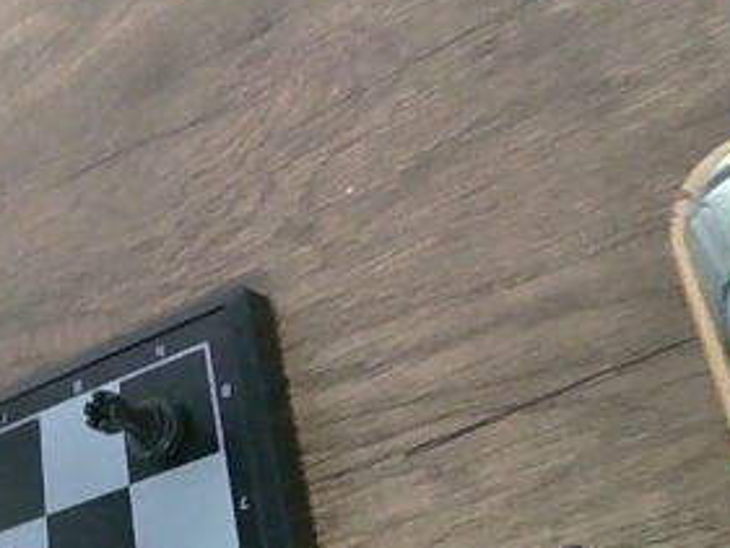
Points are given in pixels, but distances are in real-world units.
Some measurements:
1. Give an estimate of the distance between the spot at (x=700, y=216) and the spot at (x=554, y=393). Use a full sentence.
Measured in 3D, the distance from the spot at (x=700, y=216) to the spot at (x=554, y=393) is 2.8 inches.
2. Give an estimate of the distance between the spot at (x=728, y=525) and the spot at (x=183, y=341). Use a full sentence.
Measured in 3D, the distance from the spot at (x=728, y=525) to the spot at (x=183, y=341) is 5.9 inches.
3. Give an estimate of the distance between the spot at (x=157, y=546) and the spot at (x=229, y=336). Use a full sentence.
Measured in 3D, the distance from the spot at (x=157, y=546) to the spot at (x=229, y=336) is 2.4 inches.
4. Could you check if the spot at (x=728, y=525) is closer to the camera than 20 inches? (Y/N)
Y.
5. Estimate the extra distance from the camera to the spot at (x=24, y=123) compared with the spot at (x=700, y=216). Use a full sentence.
Subtracting the depth of the spot at (x=700, y=216) from that of the spot at (x=24, y=123) gives 7.3 inches.
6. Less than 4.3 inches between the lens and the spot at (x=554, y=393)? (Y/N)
N.
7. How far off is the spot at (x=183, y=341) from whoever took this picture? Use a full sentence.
The z-distance from the camera to the spot at (x=183, y=341) is 11.5 inches.
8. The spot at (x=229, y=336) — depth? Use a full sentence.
Measured from the camera, the spot at (x=229, y=336) is 11.2 inches away.
